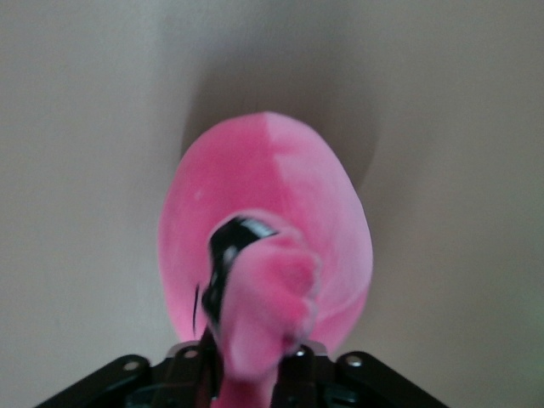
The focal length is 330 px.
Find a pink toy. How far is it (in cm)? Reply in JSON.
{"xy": [261, 169], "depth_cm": 19.1}
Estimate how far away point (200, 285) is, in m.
0.174
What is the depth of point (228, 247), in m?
0.137
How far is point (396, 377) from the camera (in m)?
0.101
